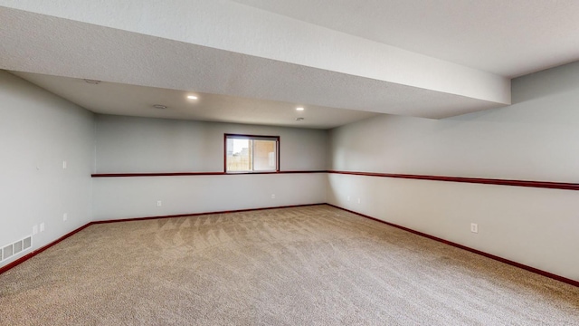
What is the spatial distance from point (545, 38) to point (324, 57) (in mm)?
1801

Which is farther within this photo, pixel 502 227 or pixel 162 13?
pixel 502 227

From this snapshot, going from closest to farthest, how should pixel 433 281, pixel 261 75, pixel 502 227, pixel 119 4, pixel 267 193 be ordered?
pixel 119 4 < pixel 261 75 < pixel 433 281 < pixel 502 227 < pixel 267 193

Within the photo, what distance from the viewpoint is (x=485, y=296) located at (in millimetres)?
1955

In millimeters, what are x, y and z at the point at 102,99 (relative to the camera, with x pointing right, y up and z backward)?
(-2804, 957, -3375)

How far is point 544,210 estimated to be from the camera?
2.36m

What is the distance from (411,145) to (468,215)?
141 centimetres

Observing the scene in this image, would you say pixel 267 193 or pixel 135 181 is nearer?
pixel 135 181

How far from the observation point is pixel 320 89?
2.18 meters

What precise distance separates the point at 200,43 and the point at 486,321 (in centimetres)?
277

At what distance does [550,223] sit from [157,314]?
3.78m

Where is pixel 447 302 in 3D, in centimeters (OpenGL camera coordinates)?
(132, -116, -188)

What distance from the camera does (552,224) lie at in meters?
2.30

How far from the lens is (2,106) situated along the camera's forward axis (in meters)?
2.32

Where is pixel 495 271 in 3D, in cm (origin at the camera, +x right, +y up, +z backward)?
(222, -117, -242)

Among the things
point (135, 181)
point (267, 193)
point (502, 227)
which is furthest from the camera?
point (267, 193)

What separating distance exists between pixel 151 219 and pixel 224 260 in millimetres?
2767

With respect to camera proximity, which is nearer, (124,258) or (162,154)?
(124,258)

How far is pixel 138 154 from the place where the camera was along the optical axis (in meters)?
4.67

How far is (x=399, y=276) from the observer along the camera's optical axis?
2297mm

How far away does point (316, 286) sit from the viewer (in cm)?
211

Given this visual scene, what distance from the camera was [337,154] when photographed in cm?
598

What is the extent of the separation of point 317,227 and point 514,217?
101 inches
